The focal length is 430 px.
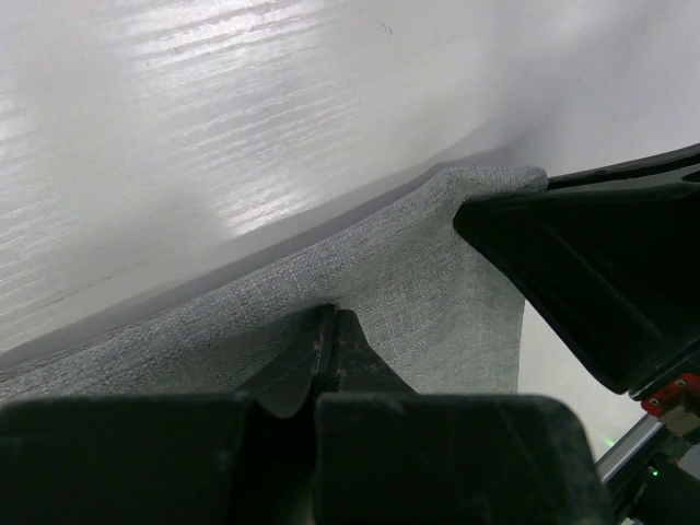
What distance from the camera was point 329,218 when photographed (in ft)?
0.462

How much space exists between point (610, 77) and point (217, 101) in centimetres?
17.7

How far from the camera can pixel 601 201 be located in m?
0.122

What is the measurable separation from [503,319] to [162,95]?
0.163m

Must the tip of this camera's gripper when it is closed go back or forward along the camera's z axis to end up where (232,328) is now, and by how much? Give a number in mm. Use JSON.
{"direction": "back", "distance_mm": 20}

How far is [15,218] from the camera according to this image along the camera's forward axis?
0.098m

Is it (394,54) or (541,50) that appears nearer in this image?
(394,54)

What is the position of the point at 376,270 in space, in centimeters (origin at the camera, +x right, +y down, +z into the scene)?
(0.8, 0.1, 15.3)

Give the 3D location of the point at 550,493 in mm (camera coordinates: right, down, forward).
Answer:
(14, 15, 29)

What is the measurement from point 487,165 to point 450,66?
0.043 meters

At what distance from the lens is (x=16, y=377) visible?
0.107 metres

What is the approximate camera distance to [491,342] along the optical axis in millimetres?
202

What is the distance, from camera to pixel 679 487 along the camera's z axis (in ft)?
1.211

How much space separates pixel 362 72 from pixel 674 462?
1.541ft

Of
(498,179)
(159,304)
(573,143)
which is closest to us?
(159,304)

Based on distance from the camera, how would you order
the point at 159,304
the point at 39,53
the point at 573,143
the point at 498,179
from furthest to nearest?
the point at 573,143 → the point at 498,179 → the point at 159,304 → the point at 39,53

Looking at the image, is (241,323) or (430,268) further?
(430,268)

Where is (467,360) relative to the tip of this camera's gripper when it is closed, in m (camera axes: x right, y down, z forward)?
(0.059, 0.026, 0.049)

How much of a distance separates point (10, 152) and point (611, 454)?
446 millimetres

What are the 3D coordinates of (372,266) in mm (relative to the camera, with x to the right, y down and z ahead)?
(7, -1, 151)

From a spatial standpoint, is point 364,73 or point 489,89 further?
point 489,89

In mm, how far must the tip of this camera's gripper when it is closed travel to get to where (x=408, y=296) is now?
31

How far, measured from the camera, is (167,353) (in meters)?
0.122

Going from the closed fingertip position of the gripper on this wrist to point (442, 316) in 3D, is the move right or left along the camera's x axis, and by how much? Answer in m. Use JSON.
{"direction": "right", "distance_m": 0.043}

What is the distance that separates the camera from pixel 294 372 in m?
0.088

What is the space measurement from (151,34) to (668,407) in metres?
0.166

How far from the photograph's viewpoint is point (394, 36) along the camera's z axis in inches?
5.16
